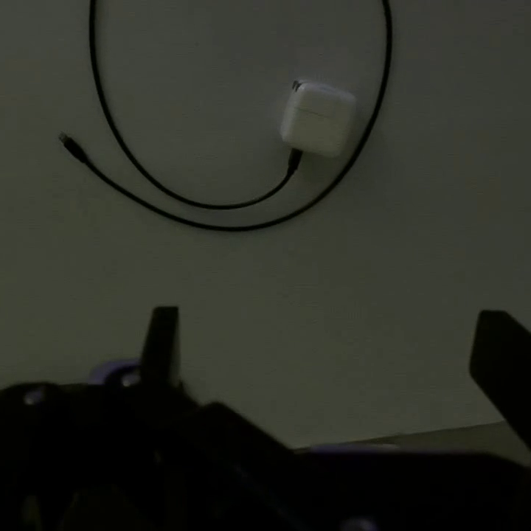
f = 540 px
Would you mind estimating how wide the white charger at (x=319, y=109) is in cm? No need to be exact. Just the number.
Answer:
5
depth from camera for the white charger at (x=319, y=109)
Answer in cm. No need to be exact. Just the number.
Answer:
38
